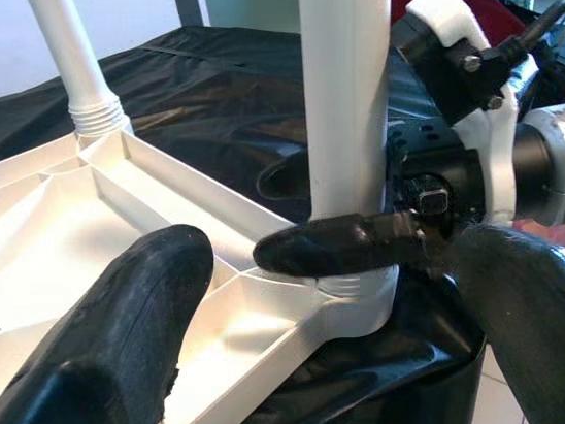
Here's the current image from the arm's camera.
Depth reading at the surface at (129, 260)? I need it in centimetres.
=> 7.6
Depth reading at the surface at (153, 376)? I need it in centimetres.
=> 7.1
Depth reading at the surface at (99, 135)? I need it in centimetres.
=> 40.3
Depth reading at the surface at (166, 71)? I need it in centimetres.
=> 63.8
Depth reading at the surface at (13, 314)? I need it in centimetres.
=> 25.9
